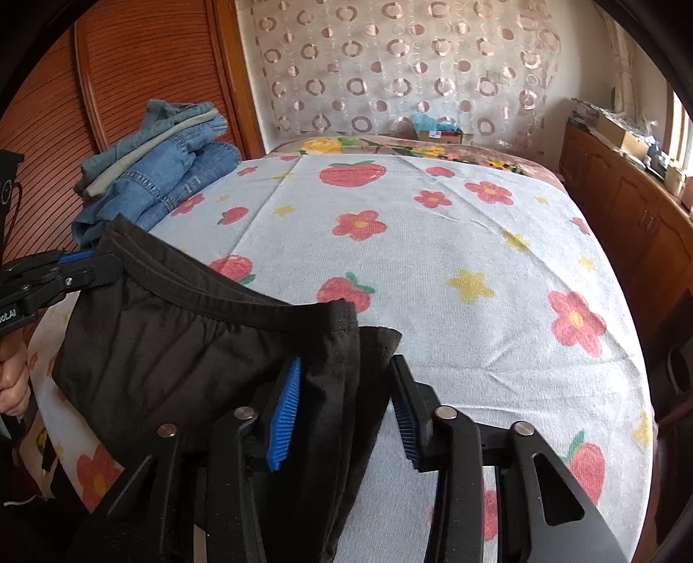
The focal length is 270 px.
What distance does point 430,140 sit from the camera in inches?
56.22

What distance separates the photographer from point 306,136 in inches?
73.14

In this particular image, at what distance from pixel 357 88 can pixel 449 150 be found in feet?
3.125

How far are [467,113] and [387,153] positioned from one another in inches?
38.07

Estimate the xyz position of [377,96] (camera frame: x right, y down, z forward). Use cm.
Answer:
(22.5, -139.2, 149.4)

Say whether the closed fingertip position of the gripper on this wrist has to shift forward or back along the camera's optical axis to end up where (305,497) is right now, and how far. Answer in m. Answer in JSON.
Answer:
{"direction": "back", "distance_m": 0.037}

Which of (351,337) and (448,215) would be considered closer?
(351,337)

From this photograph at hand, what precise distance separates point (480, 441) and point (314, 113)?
7.161 ft

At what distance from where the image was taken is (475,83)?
1.211 metres

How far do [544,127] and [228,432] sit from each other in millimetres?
2222

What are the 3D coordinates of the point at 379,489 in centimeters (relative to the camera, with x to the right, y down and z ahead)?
(1.6, 9.0, 10.1)

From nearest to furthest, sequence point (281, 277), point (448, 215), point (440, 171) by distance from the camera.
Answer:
point (281, 277), point (448, 215), point (440, 171)

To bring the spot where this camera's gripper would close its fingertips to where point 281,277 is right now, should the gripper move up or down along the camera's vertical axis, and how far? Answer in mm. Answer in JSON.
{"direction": "up", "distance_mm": 51}

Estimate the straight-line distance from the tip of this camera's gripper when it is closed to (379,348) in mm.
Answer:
19

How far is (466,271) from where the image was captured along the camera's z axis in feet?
0.631

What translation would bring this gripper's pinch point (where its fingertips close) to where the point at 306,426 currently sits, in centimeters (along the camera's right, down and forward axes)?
(-1.8, 2.3, -1.7)

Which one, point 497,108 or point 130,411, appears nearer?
point 130,411

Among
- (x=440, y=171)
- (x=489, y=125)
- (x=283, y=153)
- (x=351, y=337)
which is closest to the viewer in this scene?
(x=351, y=337)

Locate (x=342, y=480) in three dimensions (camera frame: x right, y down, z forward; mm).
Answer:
(-1, 80, 98)

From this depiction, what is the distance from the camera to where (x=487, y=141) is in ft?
4.844

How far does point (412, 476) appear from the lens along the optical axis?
10.3 cm

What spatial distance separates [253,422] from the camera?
0.235 ft

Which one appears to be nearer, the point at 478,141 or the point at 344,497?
the point at 344,497

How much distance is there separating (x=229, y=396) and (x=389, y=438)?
0.086 meters

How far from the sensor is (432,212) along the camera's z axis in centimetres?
25.0

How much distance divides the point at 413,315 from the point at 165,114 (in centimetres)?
44.5

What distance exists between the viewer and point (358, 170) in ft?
1.073
